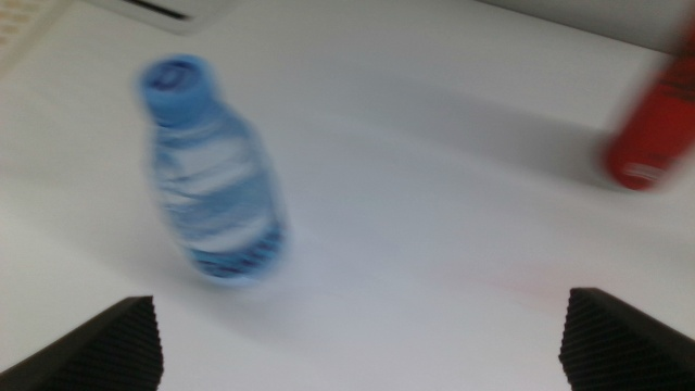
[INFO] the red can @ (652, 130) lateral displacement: 19.5cm right
